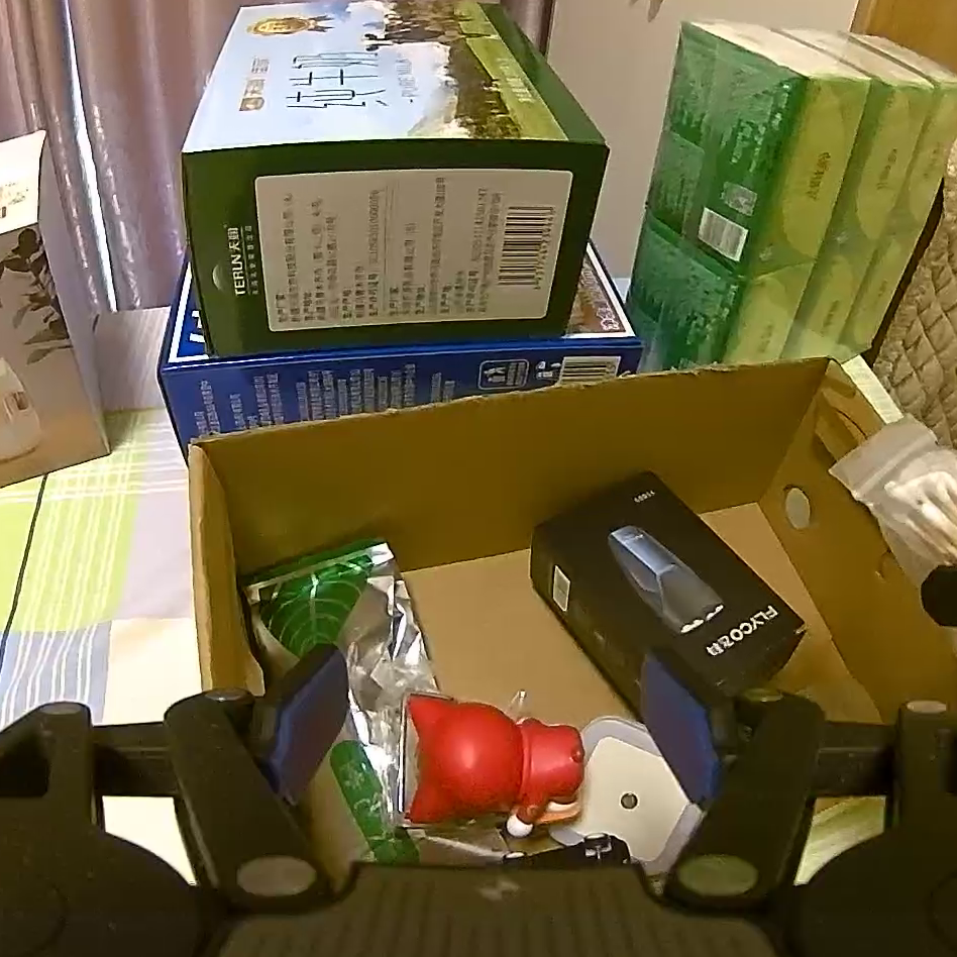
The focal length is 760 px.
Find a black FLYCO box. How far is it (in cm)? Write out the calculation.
Location: (632, 569)
Edges: (590, 656), (725, 543)
Span in the image = √((725 − 590)² + (656 − 543)²) = 176 px
True span ≈ 8.9 cm
Distance = focal length × true span ÷ span in the image = 760 × 8.9 ÷ 176 = 38.4 cm
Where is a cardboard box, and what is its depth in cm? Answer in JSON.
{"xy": [392, 173], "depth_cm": 32.5}
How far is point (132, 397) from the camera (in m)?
0.484
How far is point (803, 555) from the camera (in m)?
0.442
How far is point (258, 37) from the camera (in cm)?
40.4
